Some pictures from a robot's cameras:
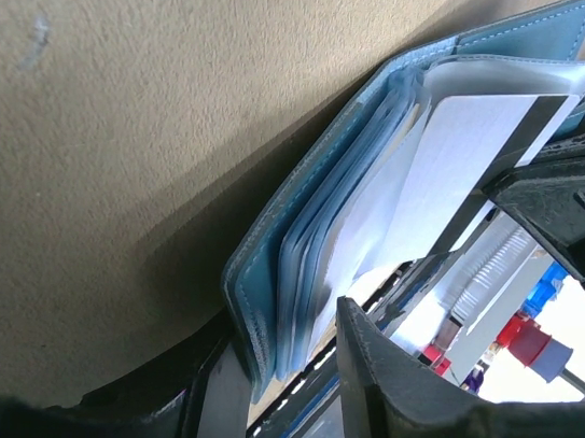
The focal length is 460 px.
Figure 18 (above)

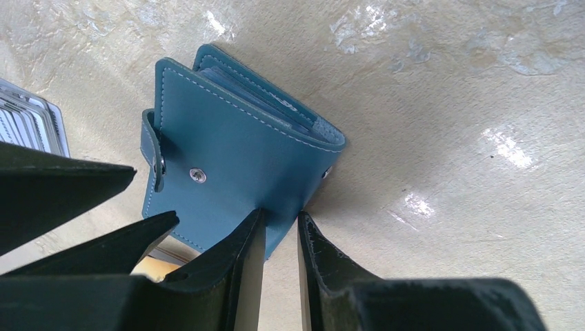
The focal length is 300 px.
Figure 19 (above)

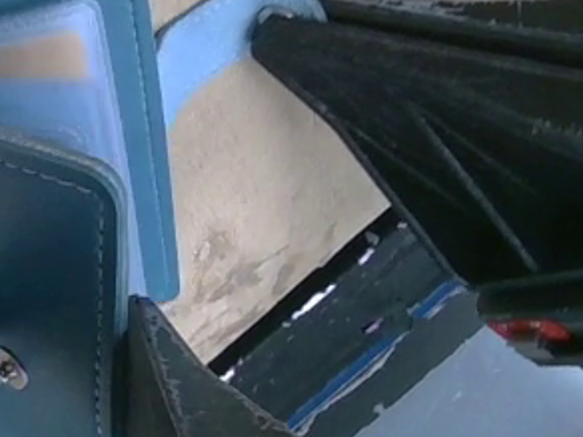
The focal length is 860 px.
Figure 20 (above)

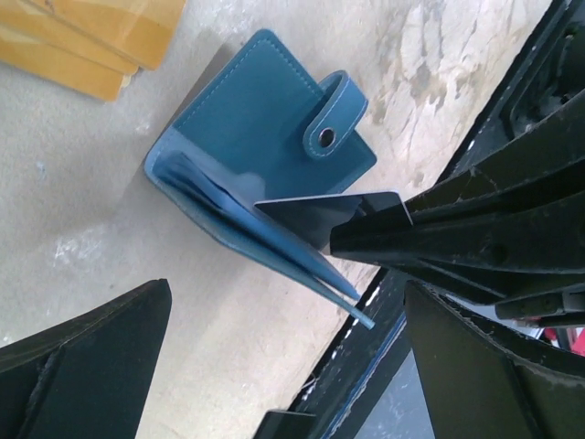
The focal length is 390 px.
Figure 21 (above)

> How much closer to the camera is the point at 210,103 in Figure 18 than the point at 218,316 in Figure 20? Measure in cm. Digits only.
19
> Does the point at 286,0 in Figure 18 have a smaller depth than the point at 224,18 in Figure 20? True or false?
true
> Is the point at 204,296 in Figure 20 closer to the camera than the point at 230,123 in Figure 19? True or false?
false
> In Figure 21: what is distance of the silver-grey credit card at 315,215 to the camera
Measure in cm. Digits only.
17
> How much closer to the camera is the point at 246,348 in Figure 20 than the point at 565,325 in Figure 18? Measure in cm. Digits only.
239
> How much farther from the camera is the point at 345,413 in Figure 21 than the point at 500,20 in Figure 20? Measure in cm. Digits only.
17
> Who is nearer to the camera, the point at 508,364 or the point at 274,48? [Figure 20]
point at 274,48
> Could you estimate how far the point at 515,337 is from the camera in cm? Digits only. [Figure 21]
9
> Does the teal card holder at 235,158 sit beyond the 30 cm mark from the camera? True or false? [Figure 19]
false
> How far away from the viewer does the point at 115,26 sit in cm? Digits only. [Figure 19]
14
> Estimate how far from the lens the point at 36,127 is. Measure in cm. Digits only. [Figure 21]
15
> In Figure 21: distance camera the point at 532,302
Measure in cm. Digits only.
15
